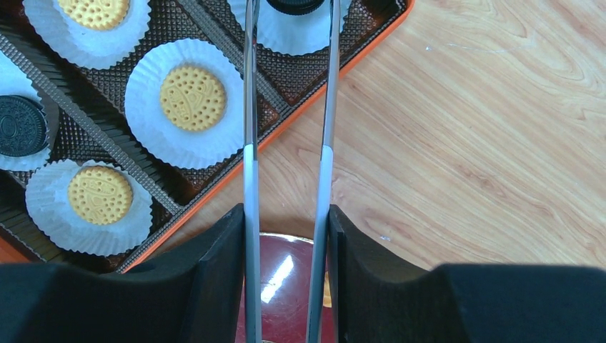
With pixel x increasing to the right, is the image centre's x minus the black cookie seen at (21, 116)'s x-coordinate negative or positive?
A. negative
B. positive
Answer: B
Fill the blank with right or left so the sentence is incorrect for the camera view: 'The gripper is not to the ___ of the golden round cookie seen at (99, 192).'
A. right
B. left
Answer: A
